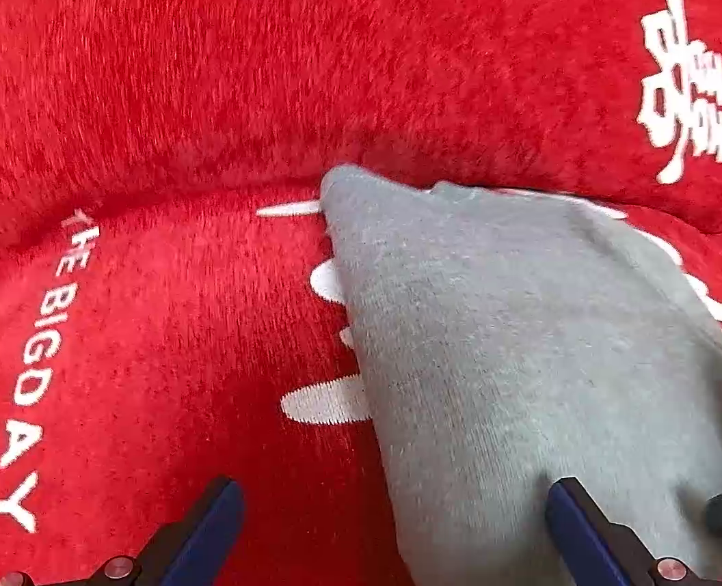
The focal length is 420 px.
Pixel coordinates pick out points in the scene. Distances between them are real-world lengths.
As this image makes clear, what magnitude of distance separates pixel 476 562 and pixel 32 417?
25.2 centimetres

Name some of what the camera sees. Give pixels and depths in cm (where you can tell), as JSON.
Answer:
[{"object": "folded grey garment", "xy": [526, 391]}, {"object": "red sofa cover", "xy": [171, 104], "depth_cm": 23.6}]

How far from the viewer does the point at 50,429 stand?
18.4cm

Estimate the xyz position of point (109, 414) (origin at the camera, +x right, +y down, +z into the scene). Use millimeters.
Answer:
(-139, 60, 193)

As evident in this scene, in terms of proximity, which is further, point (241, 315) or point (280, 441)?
point (241, 315)

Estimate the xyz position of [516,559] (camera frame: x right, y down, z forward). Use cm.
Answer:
(4.7, 7.9, 10.2)

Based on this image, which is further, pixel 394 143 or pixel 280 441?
pixel 394 143

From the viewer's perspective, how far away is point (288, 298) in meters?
0.25

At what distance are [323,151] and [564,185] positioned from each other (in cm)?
20.7

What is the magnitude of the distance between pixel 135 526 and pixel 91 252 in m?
0.24

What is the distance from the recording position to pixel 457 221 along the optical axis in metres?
0.26

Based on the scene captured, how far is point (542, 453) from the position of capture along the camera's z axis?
12.7 cm

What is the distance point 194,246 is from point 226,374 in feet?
0.41

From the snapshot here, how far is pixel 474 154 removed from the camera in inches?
12.04

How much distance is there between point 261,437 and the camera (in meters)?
0.18

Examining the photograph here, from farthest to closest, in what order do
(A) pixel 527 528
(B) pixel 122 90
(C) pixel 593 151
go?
(C) pixel 593 151 → (B) pixel 122 90 → (A) pixel 527 528

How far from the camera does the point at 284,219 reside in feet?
1.02

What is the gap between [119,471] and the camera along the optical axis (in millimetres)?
169
